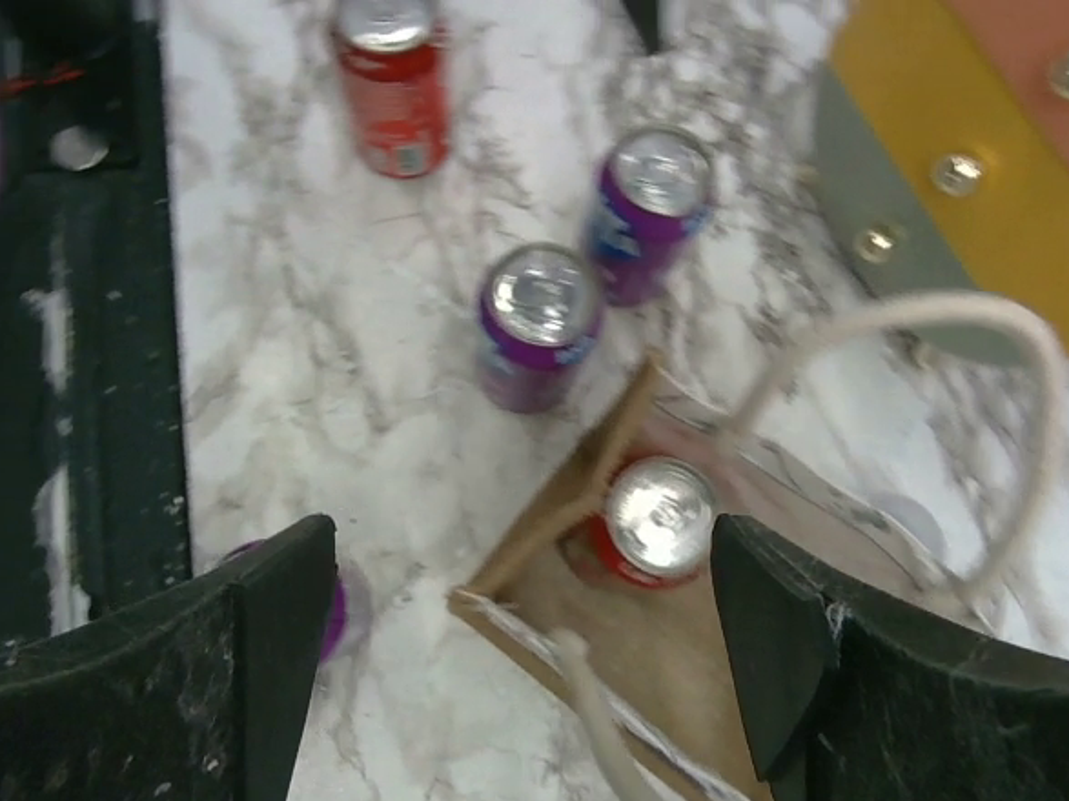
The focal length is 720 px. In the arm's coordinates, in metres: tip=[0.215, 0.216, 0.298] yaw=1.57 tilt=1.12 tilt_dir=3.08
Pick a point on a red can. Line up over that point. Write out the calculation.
Red can: at (390, 40)
Where the gripper would land: (478, 584)
Error right in the image ≈ -0.053 m
Error up in the image ≈ 0.267 m
Image right, in the arm's axes = (cos(yaw), sin(yaw)) = (cos(1.57), sin(1.57)) = (0.001, 1.000)
Image up, in the arm's axes = (-sin(yaw), cos(yaw)) = (-1.000, 0.001)
Move = error right * image right + error up * image up = -0.053 * (0.001, 1.000) + 0.267 * (-1.000, 0.001) = (-0.267, -0.053) m
Goal = tip + move = (0.215, 0.216) + (-0.267, -0.053) = (-0.052, 0.163) m
Distance to move = sqrt((-0.267)^2 + (-0.053)^2) = 0.272 m
Lined up before the move (within 0.02 m)? 0.272 >= 0.02, so no
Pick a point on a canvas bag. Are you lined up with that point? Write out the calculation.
Canvas bag: at (656, 641)
Where the gripper would land: (478, 584)
Error right in the image ≈ 0.106 m
Error up in the image ≈ -0.034 m
Image right, in the arm's axes = (cos(yaw), sin(yaw)) = (cos(1.57), sin(1.57)) = (0.001, 1.000)
Image up, in the arm's axes = (-sin(yaw), cos(yaw)) = (-1.000, 0.001)
Move = error right * image right + error up * image up = 0.106 * (0.001, 1.000) + (-0.034) * (-1.000, 0.001) = (0.034, 0.106) m
Goal = tip + move = (0.215, 0.216) + (0.034, 0.106) = (0.249, 0.322) m
Distance to move = sqrt(0.034^2 + 0.106^2) = 0.111 m
Lined up (within 0.02 m)? 0.111 >= 0.02, so no
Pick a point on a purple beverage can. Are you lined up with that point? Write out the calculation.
Purple beverage can: at (656, 181)
Where the gripper would land: (478, 584)
Error right in the image ≈ 0.083 m
Error up in the image ≈ 0.198 m
Image right, in the arm's axes = (cos(yaw), sin(yaw)) = (cos(1.57), sin(1.57)) = (0.001, 1.000)
Image up, in the arm's axes = (-sin(yaw), cos(yaw)) = (-1.000, 0.001)
Move = error right * image right + error up * image up = 0.083 * (0.001, 1.000) + 0.198 * (-1.000, 0.001) = (-0.198, 0.083) m
Goal = tip + move = (0.215, 0.216) + (-0.198, 0.083) = (0.017, 0.299) m
Distance to move = sqrt((-0.198)^2 + 0.083^2) = 0.215 m
Lined up (within 0.02 m)? 0.215 >= 0.02, so no
